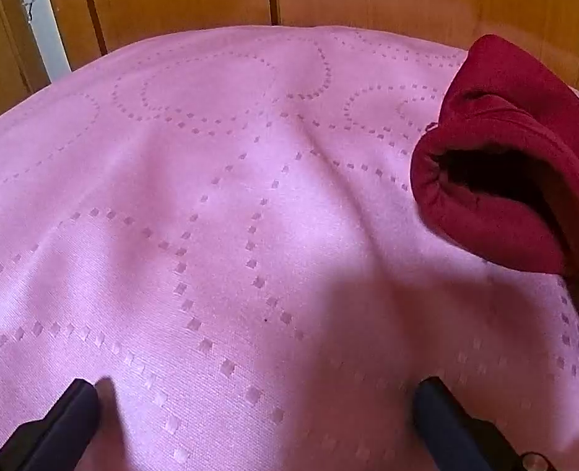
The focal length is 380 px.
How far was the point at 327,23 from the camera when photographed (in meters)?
0.44

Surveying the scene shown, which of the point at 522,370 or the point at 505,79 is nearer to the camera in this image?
the point at 522,370

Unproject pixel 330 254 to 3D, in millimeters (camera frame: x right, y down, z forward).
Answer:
(14, 6, 127)

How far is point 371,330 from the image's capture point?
108 mm

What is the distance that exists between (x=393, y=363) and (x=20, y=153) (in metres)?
0.23

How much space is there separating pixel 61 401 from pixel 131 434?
0.02 meters

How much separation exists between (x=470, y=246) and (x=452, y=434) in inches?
2.92

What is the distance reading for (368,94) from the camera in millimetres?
221

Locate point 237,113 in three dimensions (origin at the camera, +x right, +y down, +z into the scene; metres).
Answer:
(-0.027, -0.067, 0.197)

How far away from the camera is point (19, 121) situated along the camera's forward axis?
0.757ft

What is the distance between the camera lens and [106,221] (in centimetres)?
14.1

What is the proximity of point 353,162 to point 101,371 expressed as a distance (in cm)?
13.1

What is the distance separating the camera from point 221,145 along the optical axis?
175 millimetres

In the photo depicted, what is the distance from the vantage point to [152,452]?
3.20 inches

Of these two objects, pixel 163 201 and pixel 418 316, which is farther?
pixel 163 201

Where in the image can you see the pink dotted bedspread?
(194, 236)

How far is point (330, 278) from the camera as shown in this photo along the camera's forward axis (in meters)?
0.12
